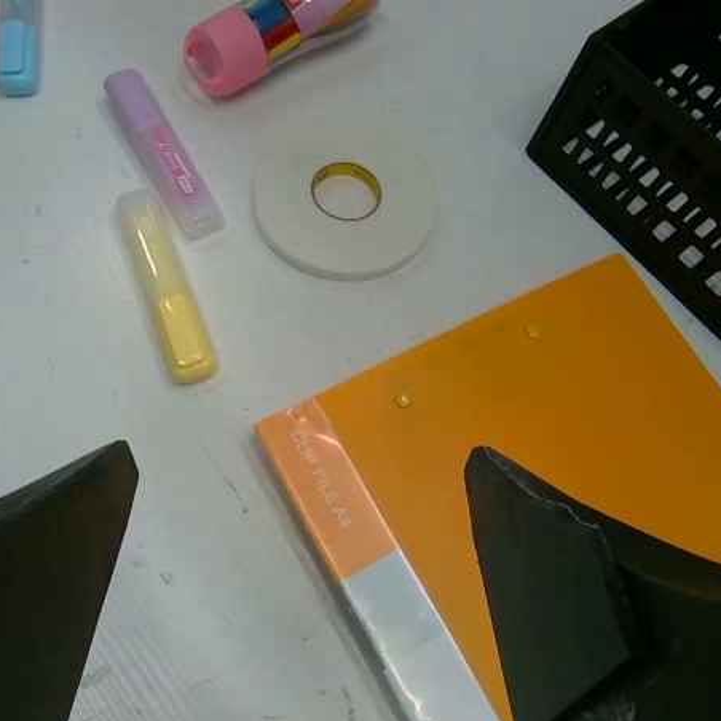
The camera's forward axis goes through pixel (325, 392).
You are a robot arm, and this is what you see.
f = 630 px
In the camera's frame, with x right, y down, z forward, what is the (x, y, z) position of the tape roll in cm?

(0.1, -8.3, 35.5)

